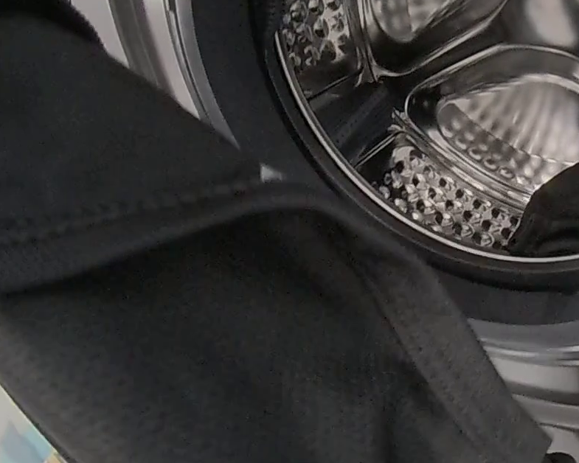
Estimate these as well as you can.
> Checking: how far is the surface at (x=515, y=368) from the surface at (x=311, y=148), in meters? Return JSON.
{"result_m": 0.230}
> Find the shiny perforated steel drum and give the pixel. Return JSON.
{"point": [482, 25]}
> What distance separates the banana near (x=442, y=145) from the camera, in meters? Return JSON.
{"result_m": null}
